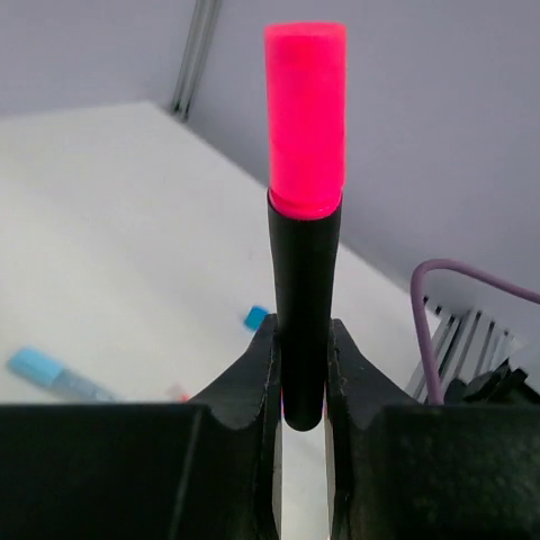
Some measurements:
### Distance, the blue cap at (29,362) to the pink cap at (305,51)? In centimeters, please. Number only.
43

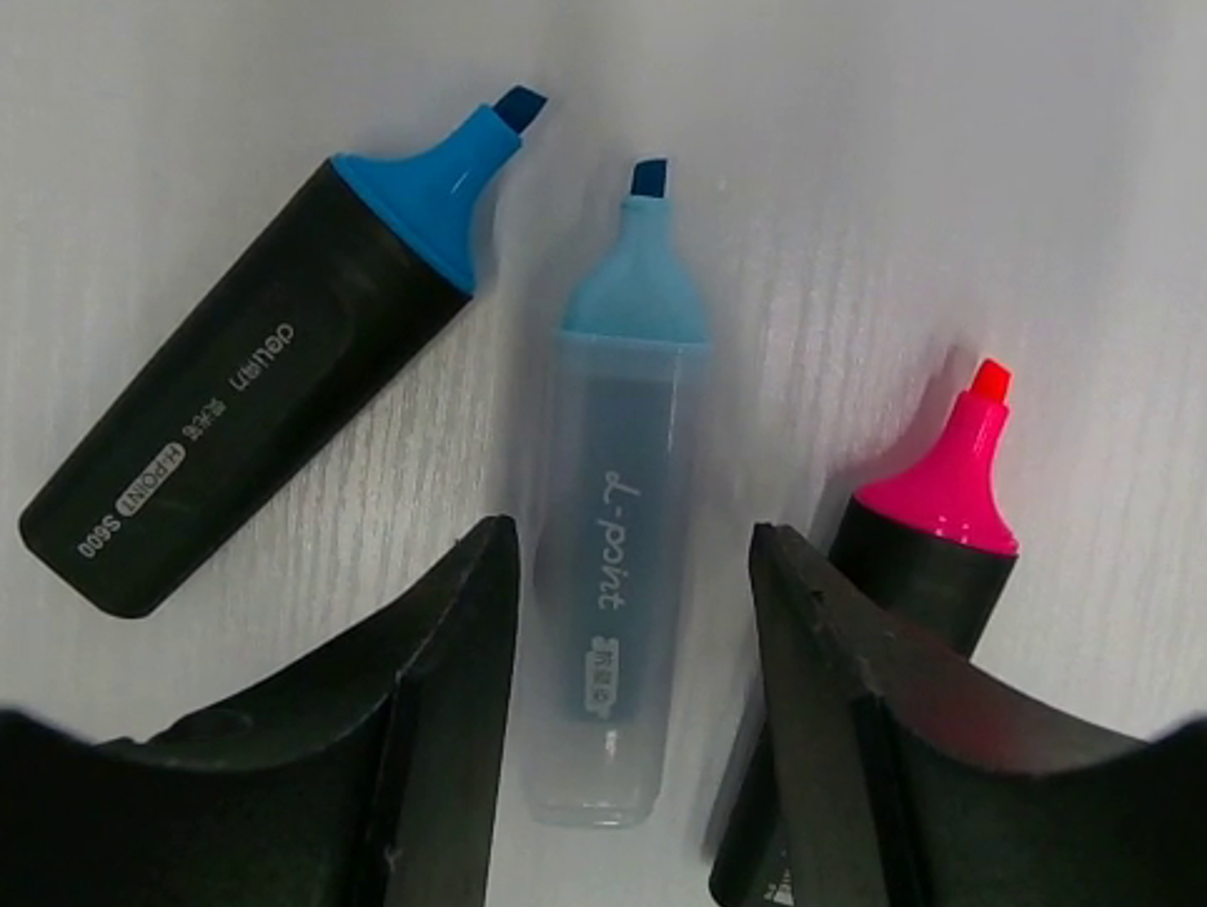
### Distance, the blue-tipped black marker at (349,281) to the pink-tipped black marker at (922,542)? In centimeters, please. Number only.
9

